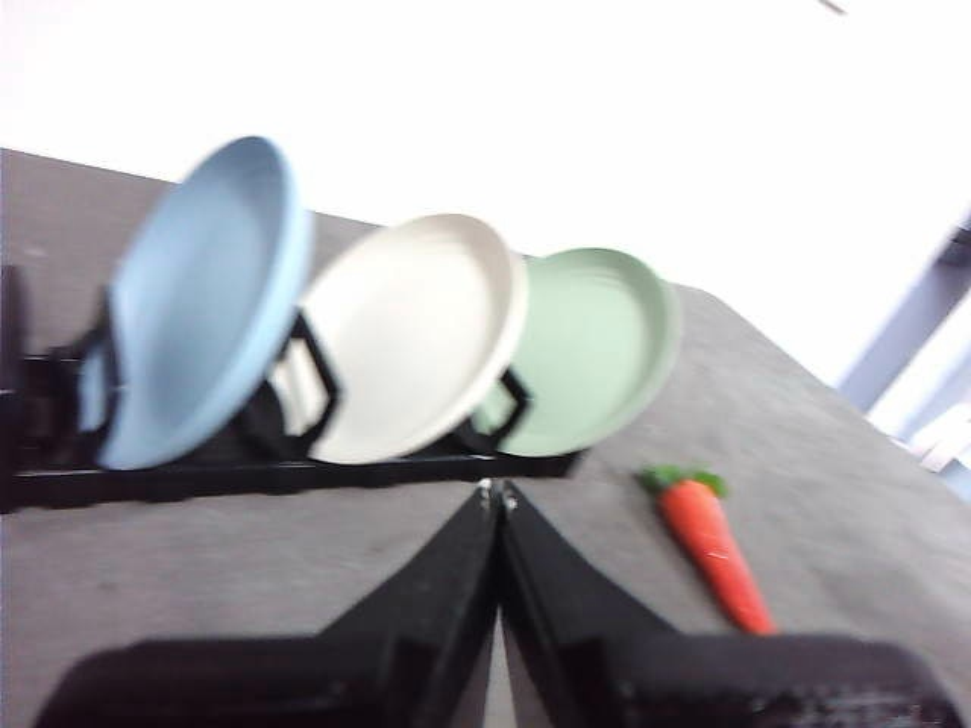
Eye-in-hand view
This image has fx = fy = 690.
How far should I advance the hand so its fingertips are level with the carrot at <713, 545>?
around 334 mm
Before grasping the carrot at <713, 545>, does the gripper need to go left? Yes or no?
no
